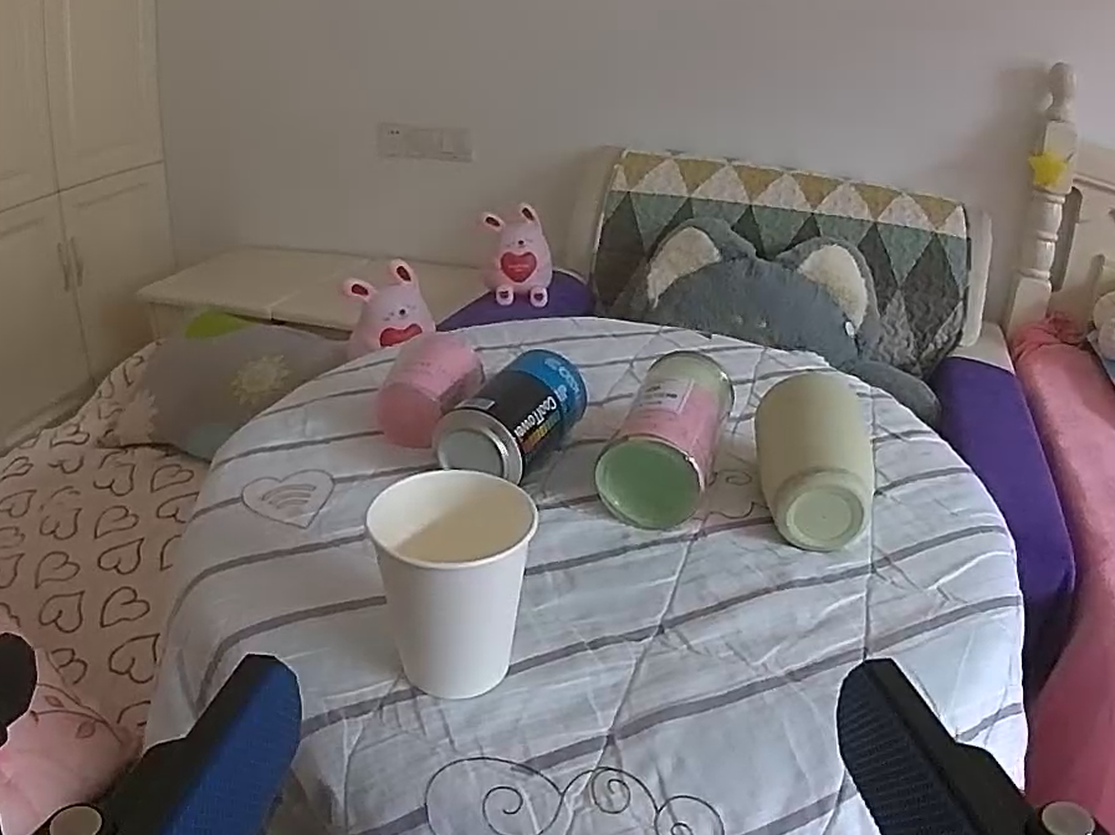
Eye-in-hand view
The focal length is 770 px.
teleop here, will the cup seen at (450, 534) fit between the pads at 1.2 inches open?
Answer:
no
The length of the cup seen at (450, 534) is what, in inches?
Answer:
4.1
